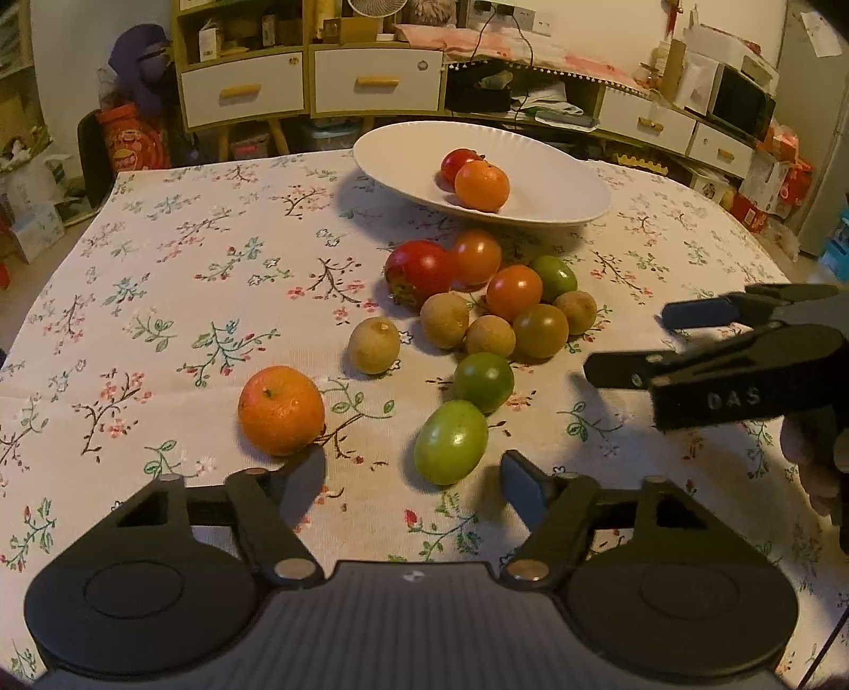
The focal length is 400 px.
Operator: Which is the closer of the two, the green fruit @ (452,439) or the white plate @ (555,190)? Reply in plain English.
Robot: The green fruit, I think.
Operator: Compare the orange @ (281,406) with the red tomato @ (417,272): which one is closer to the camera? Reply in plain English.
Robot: The orange, I think.
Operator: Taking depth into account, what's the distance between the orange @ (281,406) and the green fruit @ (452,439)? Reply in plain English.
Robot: Straight line: 6.6 centimetres.
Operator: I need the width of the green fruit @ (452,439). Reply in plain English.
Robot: 2.6 centimetres, roughly.
